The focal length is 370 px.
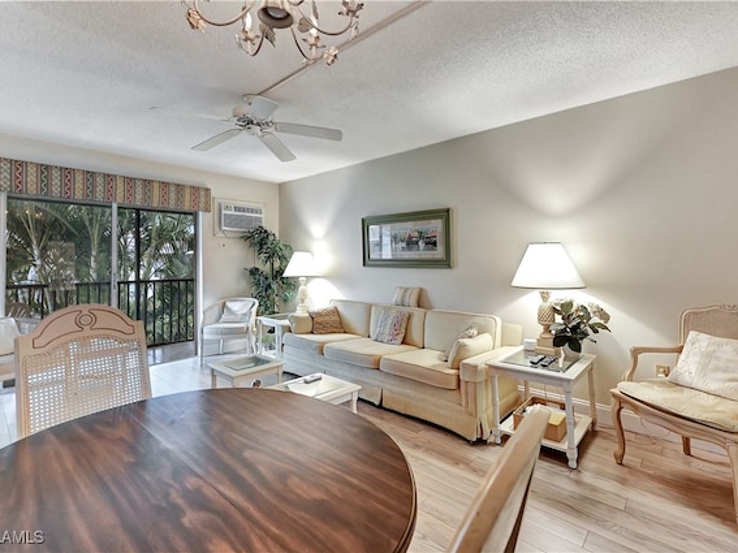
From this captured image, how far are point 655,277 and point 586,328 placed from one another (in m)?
0.60

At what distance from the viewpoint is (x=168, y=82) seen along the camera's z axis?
251 cm

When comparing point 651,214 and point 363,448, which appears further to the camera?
point 651,214

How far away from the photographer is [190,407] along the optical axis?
132 centimetres

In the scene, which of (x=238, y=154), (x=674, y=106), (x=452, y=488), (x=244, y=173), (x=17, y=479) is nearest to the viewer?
(x=17, y=479)

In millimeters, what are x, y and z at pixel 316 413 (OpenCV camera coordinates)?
(-179, 472, 1284)

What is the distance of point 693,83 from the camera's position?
2.46 meters

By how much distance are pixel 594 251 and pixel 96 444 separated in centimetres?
320

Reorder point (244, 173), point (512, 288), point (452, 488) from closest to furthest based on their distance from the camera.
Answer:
point (452, 488), point (512, 288), point (244, 173)

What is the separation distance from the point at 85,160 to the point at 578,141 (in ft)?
15.8

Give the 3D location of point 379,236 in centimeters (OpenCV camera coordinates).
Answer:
(12, -47, 435)

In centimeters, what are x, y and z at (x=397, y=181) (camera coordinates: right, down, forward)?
(32, -107, 418)

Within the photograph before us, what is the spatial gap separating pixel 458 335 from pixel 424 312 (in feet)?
1.63

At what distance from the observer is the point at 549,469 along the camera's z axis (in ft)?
7.57

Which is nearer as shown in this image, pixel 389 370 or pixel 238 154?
pixel 389 370

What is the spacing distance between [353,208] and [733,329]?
3.61 m

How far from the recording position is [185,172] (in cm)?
476

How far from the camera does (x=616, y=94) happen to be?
270cm

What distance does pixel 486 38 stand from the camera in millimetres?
2027

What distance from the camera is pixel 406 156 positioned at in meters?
4.08

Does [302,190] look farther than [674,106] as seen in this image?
Yes

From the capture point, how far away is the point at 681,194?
252 cm

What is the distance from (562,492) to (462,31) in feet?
8.46
